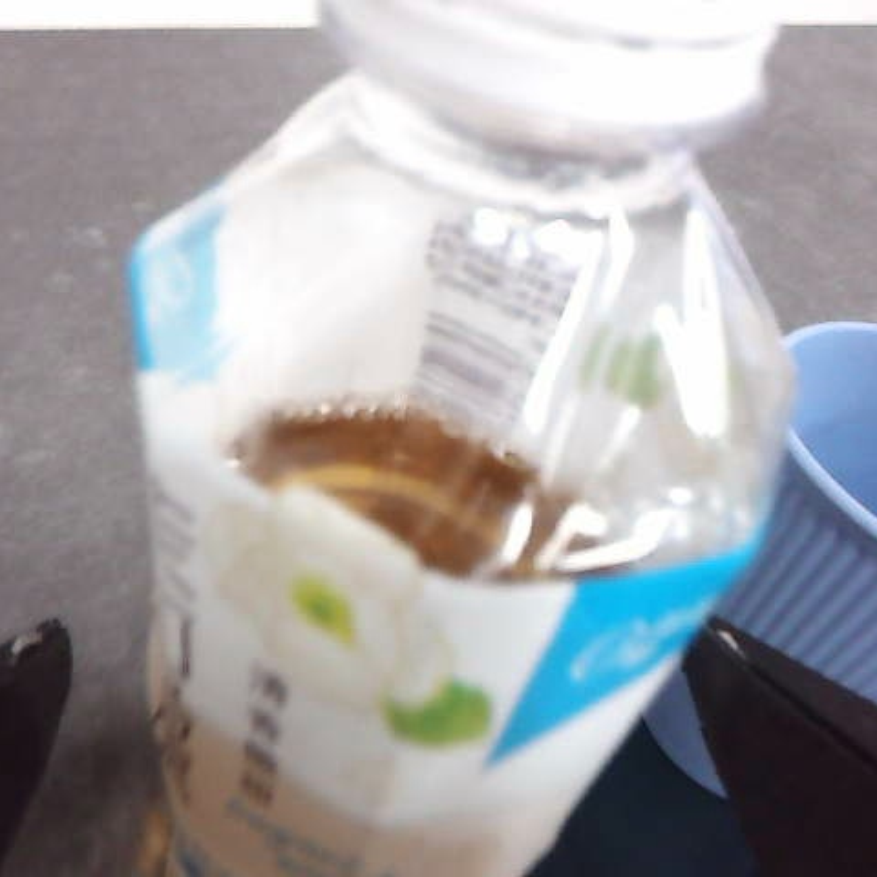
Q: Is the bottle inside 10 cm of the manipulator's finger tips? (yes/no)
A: yes
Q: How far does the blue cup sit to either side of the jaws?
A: right: 8.7 cm
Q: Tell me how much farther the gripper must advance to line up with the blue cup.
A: around 3.2 cm
